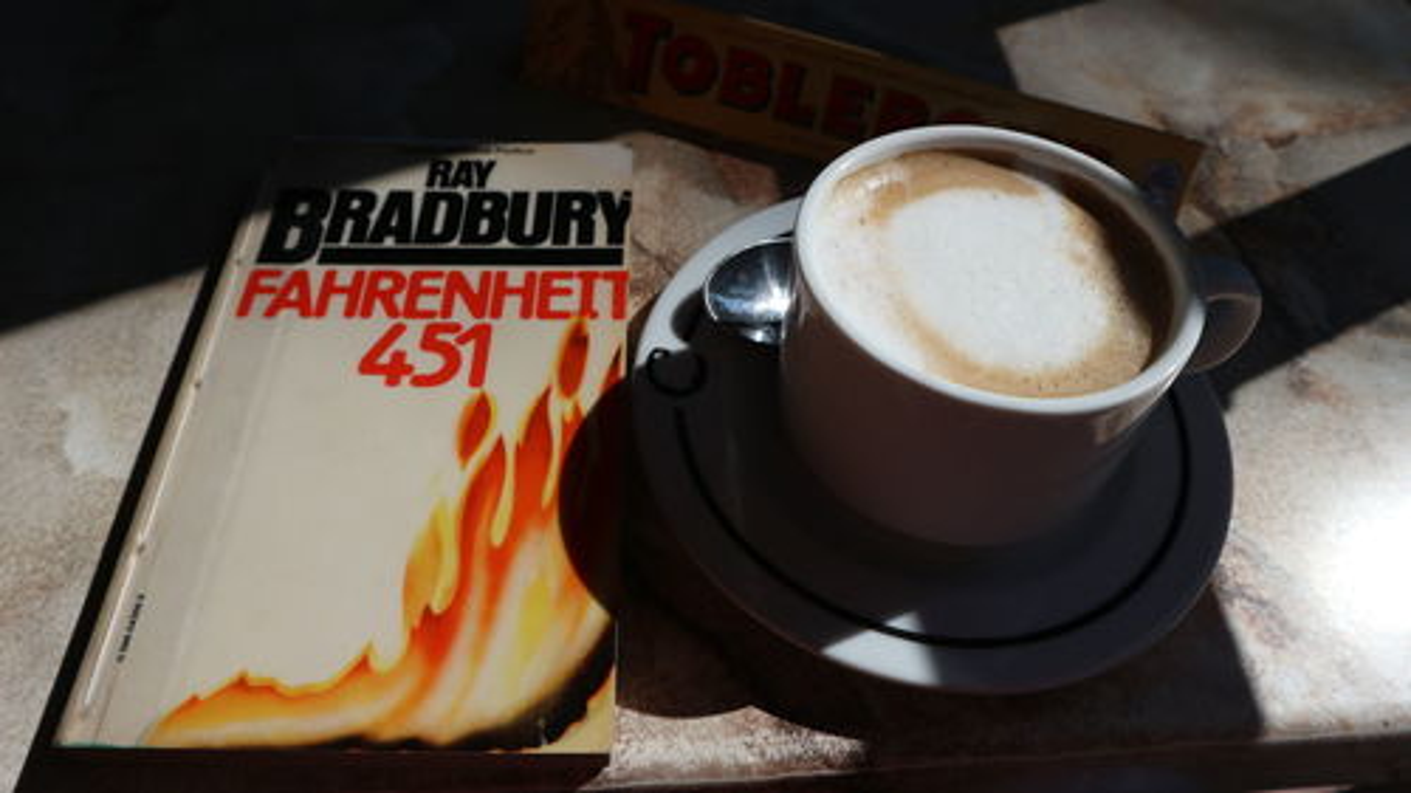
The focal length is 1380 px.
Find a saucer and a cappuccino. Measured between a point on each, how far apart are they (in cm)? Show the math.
Saucer: pixel (898, 574), depth ≈ 32.6 cm
Cappuccino: pixel (989, 275), depth ≈ 32.7 cm
Offset in the image plane ≈ 7.4 cm
Depth offset = 32.7 - 32.6 = 0.1 cm
Distance = sqrt(offset in the image plane^2 + depth offset^2) = sqrt(7.4^2 + 0.1^2) = 7.4 cm
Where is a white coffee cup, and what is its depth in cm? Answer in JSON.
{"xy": [972, 427], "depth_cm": 29.2}
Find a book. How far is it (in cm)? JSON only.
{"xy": [382, 467], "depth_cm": 35.4}
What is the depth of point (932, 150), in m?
0.35
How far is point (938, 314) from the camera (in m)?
0.32
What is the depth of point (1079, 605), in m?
0.32
